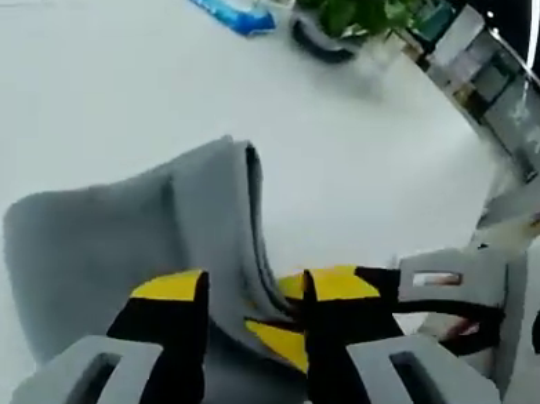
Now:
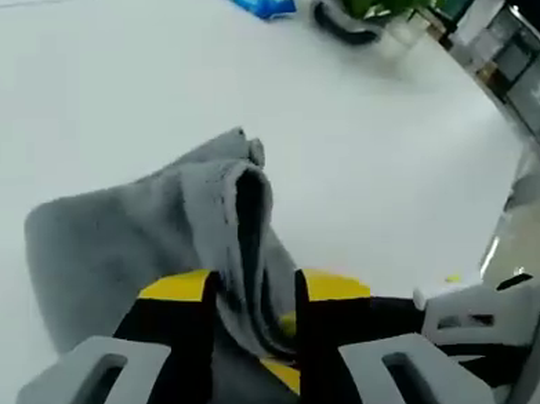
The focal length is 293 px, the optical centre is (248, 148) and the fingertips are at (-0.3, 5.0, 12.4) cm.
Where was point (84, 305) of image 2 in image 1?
[65, 305]
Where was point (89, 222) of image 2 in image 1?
[72, 220]
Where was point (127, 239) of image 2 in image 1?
[112, 238]
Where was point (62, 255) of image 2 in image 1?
[43, 253]
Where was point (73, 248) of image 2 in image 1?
[55, 246]
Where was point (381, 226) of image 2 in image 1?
[356, 237]
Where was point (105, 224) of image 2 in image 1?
[89, 222]
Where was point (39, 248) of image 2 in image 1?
[18, 245]
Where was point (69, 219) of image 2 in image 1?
[52, 216]
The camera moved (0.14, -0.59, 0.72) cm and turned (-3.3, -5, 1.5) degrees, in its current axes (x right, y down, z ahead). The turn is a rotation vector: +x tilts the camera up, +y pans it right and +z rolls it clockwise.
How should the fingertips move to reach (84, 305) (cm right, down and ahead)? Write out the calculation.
Match in image 1: (65, 305)
Lens distortion: too large to triangulate
Estimated depth ~ 13.0 cm
Right of the camera ~ -9.3 cm
Down from the camera ~ 8.9 cm
From the fingertips = (right, down, depth) - fingertips = (-9.3, 8.9, 13.0) - (-0.3, 5.0, 12.4) = (-9.0, 3.9, 0.6) cm
Between the fingers? no
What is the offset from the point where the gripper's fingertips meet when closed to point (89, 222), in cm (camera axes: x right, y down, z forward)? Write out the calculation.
Match in image 1: (72, 220)
Lens distortion: too large to triangulate
Estimated depth ~ 14.6 cm
Right of the camera ~ -9.1 cm
Down from the camera ~ 4.2 cm
From the fingertips = (right, down, depth) - fingertips = (-9.1, 4.2, 14.6) - (-0.3, 5.0, 12.4) = (-8.8, -0.8, 2.2) cm
Between the fingers? no
